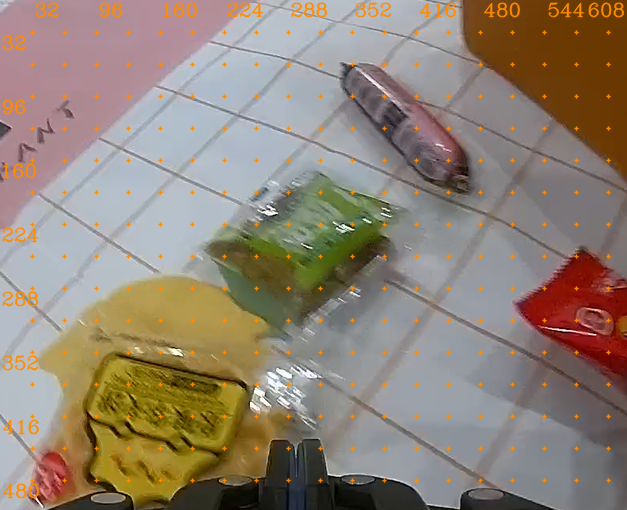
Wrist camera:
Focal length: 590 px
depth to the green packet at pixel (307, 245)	8.3 inches
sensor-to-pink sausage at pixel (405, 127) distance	10.0 inches
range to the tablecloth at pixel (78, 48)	15.6 inches
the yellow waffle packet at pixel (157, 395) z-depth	7.4 inches
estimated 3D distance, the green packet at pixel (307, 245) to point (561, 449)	4.5 inches
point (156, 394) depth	7.4 inches
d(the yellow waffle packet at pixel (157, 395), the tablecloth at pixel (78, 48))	12.4 inches
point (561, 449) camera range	7.2 inches
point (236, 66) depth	13.3 inches
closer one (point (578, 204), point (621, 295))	point (621, 295)
